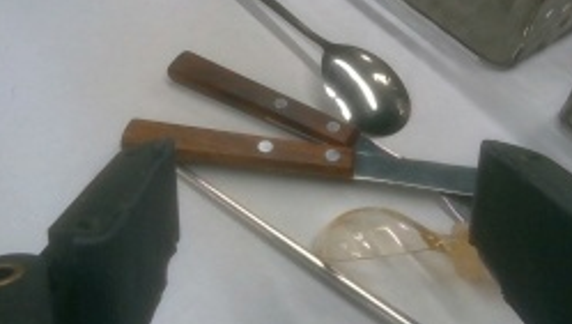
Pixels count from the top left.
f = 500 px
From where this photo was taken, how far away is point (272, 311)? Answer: The camera is 178 millimetres from point (272, 311).
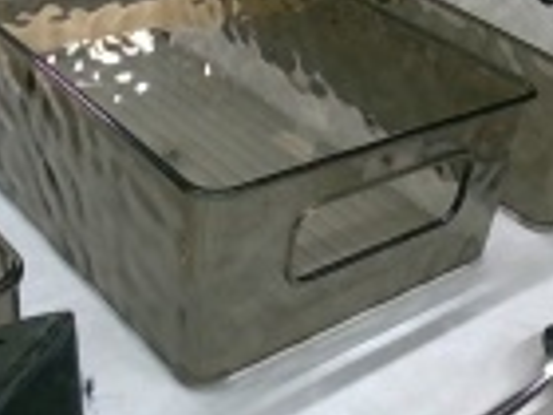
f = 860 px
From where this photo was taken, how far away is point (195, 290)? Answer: The camera is 257 millimetres from point (195, 290).
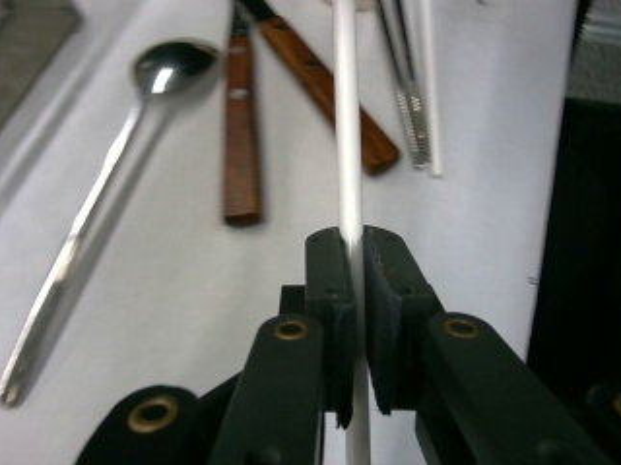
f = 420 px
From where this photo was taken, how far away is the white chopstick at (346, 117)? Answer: The camera is 108 millimetres from the white chopstick at (346, 117).
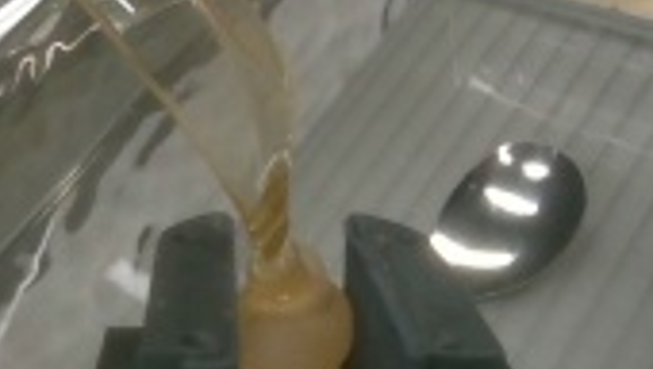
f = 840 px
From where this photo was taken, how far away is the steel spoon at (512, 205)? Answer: The camera is 237 millimetres from the steel spoon at (512, 205).
